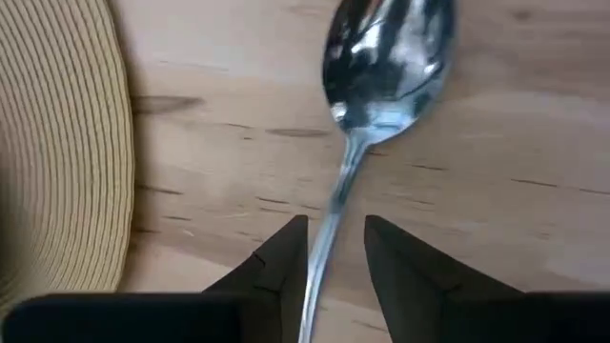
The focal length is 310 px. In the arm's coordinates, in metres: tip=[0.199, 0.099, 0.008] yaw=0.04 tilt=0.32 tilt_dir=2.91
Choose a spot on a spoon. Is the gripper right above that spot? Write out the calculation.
Spoon: pixel (386, 57)
Going straight down, the gripper lands at: (344, 209)
Offset right in the image ≈ 0.012 m
Offset up in the image ≈ 0.057 m
Image right, in the arm's axes = (cos(yaw), sin(yaw)) = (cos(0.04), sin(0.04)) = (0.999, 0.040)
Image up, in the arm's axes = (-sin(yaw), cos(yaw)) = (-0.040, 0.999)
Move = offset right × image right + offset up × image up = 0.012 × (0.999, 0.040) + 0.057 × (-0.040, 0.999) = (0.010, 0.057) m
Goal = tip + move = (0.199, 0.099) + (0.010, 0.057) = (0.209, 0.156) m
Length of the move = √(0.010² + 0.057²) = 0.058 m
Lined up (within 0.02 m)? 0.058 ≥ 0.02, so no
